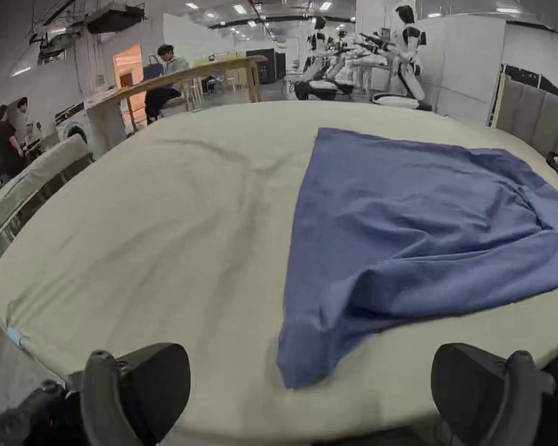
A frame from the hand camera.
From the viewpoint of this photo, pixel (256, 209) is 26 centimeters away.
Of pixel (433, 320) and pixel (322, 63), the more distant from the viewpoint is pixel (322, 63).
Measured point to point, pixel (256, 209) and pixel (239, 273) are 9 centimeters apart.
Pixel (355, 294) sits 15 centimeters from the camera.
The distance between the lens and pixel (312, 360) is 12 centimeters.
